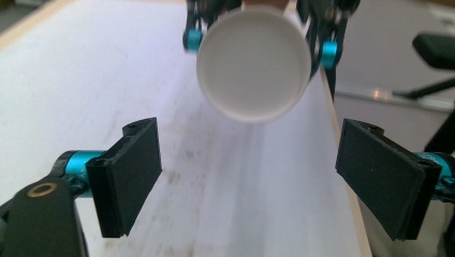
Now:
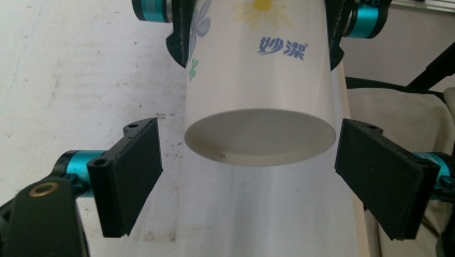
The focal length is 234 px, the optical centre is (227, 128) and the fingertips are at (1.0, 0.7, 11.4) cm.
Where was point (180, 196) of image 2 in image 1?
[200, 217]
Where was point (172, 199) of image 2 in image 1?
[192, 220]
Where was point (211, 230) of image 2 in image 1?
[226, 251]
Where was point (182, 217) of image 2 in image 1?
[201, 236]
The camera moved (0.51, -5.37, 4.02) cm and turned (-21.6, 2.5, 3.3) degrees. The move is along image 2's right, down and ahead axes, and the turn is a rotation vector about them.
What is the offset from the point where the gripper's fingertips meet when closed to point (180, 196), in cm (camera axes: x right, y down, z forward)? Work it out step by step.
Match in image 1: (200, 217)
Lens distortion: small
Without the rotation = (200, 217) rotated by (21.6, -2.5, -3.3) degrees = (194, 127)
Parallax in y = 127 − 196 = -69 px
Pixels from centre = 127 − 128 = -1 px
Depth = (focal length × move down − pixels from centre × move ahead) ÷ parallax = (234 × (-5.37) − (-1) × 4.02) ÷ (-69) = (-1256.58 − (-4.02)) ÷ (-69) = -1252.56 ÷ (-69) = 18.2 cm
Right of the camera = (x − centre x) × depth ÷ focal length = (180 − 227) × 18.2 ÷ 234 = -3.7 cm
Down from the camera = (y − centre y) × depth ÷ focal length = (196 − 128) × 18.2 ÷ 234 = 5.3 cm
Offset = (right, down, depth) − fingertips = (-3.7, 5.3, 18.2) − (1.0, 0.7, 11.4) = (-4.7, 4.6, 6.8) cm
Between the fingers? no
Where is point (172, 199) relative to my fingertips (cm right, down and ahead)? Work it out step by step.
Match in image 1: (192, 220)
Lens distortion: small
Without the rotation = (192, 220) rotated by (21.6, -2.5, -3.3) degrees = (187, 130)
Parallax in y = 130 − 199 = -69 px
Pixels from centre = 130 − 128 = 2 px
Depth = (focal length × move down − pixels from centre × move ahead) ÷ parallax = (234 × (-5.37) − 2 × 4.02) ÷ (-69) = (-1256.58 − 8.04) ÷ (-69) = -1264.62 ÷ (-69) = 18.3 cm
Right of the camera = (x − centre x) × depth ÷ focal length = (172 − 227) × 18.3 ÷ 234 = -4.3 cm
Down from the camera = (y − centre y) × depth ÷ focal length = (199 − 128) × 18.3 ÷ 234 = 5.6 cm
Offset = (right, down, depth) − fingertips = (-4.3, 5.6, 18.3) − (1.0, 0.7, 11.4) = (-5.3, 4.9, 6.9) cm
Between the fingers? no
